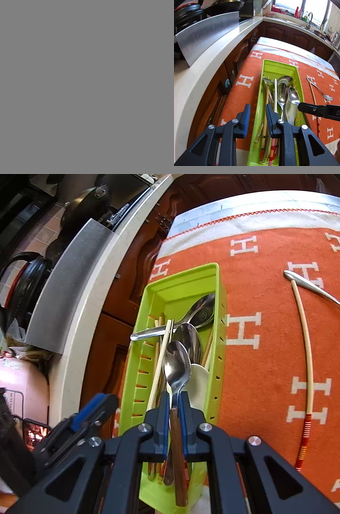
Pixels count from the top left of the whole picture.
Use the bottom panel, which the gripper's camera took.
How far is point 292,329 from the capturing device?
0.134 m

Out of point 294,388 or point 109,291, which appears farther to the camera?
point 109,291

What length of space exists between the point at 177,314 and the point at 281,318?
5.73 inches

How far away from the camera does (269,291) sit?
0.161 meters

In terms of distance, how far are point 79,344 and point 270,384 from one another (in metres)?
0.292

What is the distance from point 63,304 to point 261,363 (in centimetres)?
35.5

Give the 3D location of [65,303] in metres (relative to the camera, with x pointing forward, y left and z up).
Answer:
(0.275, 0.217, 0.087)

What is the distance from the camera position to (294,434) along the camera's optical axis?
100 millimetres

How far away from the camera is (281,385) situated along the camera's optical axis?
126 millimetres

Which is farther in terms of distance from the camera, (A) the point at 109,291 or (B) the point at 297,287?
(A) the point at 109,291

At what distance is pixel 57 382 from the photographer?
0.265 m

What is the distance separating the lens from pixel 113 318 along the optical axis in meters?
0.334

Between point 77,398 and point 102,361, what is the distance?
0.098 meters

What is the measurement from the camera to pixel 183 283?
0.686 feet

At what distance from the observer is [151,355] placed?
22.9 centimetres

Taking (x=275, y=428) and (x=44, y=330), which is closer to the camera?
(x=275, y=428)

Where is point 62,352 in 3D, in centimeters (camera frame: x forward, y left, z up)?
(27.1, 21.8, -1.4)
